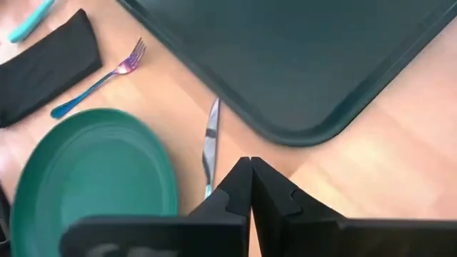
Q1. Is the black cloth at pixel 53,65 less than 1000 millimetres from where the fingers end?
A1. Yes

